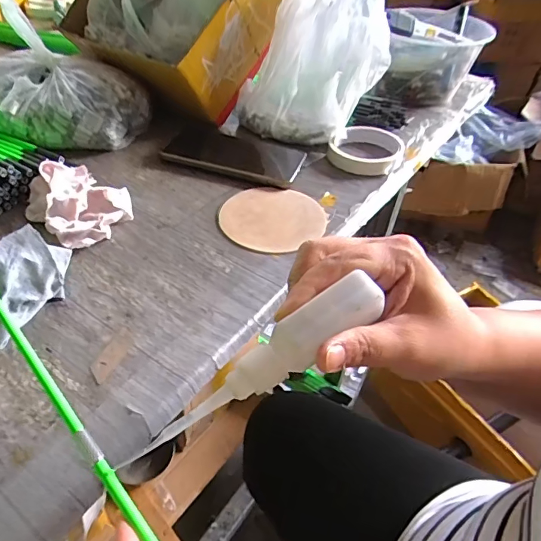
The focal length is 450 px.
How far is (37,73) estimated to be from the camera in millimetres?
530

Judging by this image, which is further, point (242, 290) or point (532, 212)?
point (532, 212)

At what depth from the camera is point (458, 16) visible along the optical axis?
24.72 inches

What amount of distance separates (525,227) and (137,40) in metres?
1.416

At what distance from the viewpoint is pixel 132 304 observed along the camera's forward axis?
364 mm

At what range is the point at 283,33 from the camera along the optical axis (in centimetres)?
52.3

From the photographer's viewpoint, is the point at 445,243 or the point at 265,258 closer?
the point at 265,258

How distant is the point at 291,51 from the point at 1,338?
1.428 feet

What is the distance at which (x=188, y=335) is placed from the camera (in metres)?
0.345

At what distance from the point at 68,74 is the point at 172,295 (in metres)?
0.326

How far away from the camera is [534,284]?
1416 millimetres

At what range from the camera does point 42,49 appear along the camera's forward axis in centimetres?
51.7

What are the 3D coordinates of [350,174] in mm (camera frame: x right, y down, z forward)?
(89, -109, 522)

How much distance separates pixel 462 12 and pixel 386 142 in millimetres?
223

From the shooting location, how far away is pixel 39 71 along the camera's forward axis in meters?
0.531

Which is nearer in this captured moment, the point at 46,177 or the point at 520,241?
the point at 46,177

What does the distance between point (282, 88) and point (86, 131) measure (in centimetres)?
24.2

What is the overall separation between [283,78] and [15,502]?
510mm

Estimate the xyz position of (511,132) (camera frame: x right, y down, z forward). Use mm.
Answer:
(709, -406, 1400)

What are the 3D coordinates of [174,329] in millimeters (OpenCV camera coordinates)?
(-76, 47, 349)

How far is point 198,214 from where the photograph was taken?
457 millimetres

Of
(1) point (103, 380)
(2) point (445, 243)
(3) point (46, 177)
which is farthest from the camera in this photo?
(2) point (445, 243)

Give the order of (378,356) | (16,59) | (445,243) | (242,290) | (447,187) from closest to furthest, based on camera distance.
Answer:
(378,356) → (242,290) → (16,59) → (447,187) → (445,243)
